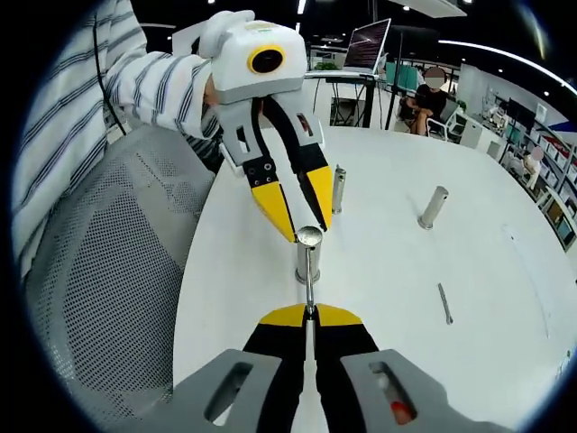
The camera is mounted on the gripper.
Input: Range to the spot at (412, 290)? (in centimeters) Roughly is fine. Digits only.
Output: 17
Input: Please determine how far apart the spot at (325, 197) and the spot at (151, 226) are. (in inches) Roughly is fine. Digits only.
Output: 9
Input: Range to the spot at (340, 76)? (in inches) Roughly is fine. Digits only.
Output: 18
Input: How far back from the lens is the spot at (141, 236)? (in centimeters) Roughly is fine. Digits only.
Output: 18
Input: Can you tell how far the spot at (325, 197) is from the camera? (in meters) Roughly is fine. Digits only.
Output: 0.15
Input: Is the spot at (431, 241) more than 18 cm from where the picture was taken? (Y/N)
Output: Y
